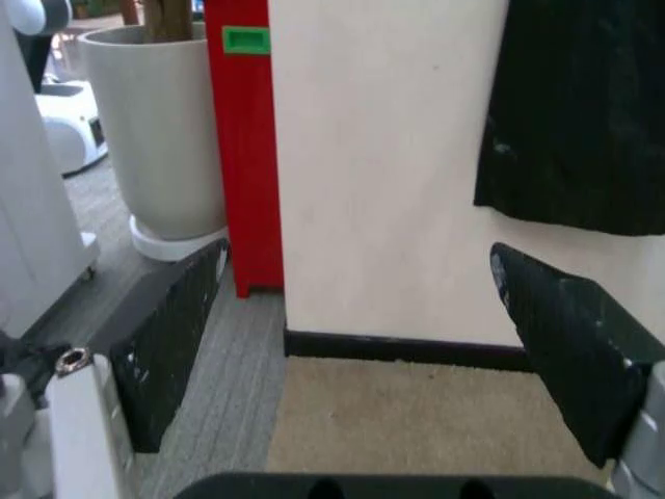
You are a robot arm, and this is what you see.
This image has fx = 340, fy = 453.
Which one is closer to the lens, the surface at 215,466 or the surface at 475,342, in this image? The surface at 215,466
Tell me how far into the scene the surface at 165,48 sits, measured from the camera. 29.2 inches
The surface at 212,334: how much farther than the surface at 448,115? 10.8 inches
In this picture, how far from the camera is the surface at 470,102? 22.4 inches
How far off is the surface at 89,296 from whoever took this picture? 37.8 inches
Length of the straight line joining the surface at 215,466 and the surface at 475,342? 23.0 inches
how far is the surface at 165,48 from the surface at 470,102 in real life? 25.6 inches
